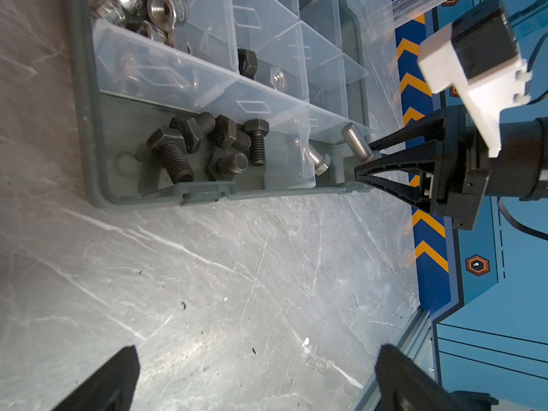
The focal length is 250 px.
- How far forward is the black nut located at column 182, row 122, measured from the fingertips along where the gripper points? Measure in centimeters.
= 10.9
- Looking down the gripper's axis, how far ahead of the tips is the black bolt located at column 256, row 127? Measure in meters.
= 0.157
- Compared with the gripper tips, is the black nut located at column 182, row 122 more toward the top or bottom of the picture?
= top
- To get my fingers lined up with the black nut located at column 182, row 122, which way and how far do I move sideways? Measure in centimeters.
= left: 4.7
